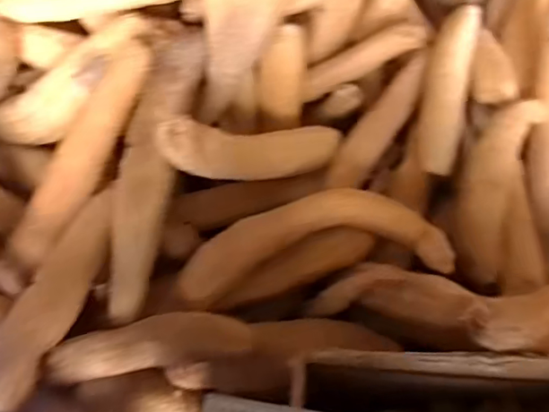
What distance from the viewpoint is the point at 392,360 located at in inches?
23.01

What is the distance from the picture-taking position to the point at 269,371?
739 mm

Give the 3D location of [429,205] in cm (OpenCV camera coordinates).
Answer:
(25.5, -0.1, 88.7)

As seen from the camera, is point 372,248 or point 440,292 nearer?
point 440,292

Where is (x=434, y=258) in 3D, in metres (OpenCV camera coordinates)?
(0.209, 0.068, 0.702)

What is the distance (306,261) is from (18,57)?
0.61 metres

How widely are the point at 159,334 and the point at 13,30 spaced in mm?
605

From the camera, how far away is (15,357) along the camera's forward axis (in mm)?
675

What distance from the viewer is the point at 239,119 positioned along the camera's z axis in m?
0.89

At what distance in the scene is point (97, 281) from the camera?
768 mm

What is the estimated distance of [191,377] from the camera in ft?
2.41

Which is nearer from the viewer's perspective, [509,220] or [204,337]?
[204,337]

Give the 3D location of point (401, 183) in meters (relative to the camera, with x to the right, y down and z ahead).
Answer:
(0.197, -0.035, 0.835)

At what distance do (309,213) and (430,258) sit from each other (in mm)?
171

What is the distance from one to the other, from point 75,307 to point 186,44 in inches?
15.62

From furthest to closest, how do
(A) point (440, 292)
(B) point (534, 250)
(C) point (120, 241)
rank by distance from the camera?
1. (B) point (534, 250)
2. (C) point (120, 241)
3. (A) point (440, 292)

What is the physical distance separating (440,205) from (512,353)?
1.119 feet

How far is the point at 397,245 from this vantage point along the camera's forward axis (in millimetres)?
789

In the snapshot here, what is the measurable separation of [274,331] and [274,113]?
379 mm

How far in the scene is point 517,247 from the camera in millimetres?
805

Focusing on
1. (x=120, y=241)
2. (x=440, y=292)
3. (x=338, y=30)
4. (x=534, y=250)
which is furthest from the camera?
(x=338, y=30)

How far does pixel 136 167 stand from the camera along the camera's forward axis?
753 millimetres

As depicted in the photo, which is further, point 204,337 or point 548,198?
point 548,198
